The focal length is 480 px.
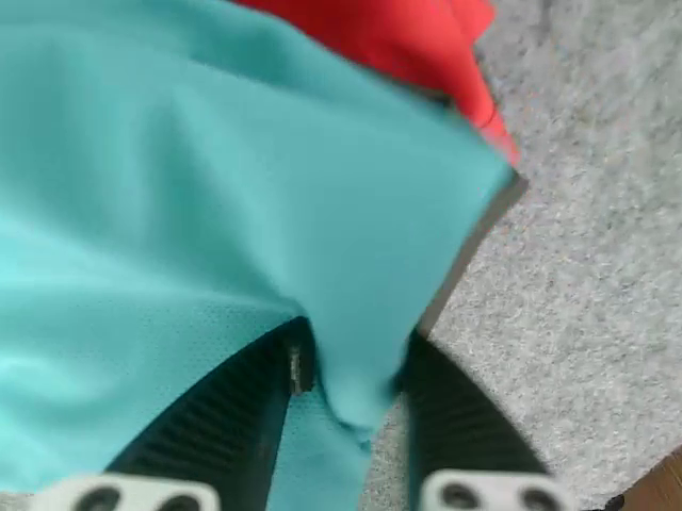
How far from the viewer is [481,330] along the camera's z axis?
0.18 meters

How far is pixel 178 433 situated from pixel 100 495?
0.02 metres

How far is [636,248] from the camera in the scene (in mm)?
164

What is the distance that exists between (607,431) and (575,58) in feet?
0.53

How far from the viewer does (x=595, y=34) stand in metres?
0.13

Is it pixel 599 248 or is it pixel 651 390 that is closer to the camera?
pixel 599 248

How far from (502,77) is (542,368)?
116 millimetres

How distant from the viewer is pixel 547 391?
0.20 metres

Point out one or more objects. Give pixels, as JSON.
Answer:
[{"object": "red shirt", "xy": [416, 44]}]

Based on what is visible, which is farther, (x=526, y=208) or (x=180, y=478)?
(x=526, y=208)

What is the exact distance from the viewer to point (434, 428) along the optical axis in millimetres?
93

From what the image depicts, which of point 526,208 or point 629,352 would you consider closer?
point 526,208

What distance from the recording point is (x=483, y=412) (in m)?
0.10

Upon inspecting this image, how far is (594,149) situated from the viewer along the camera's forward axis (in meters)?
0.15

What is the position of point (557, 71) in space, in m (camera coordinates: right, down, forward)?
(0.058, -0.052, 0.136)

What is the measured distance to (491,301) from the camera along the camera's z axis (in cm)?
17.6

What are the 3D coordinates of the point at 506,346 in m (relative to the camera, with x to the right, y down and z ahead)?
(0.060, 0.035, 0.187)

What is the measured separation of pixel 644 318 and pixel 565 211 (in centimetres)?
5.8
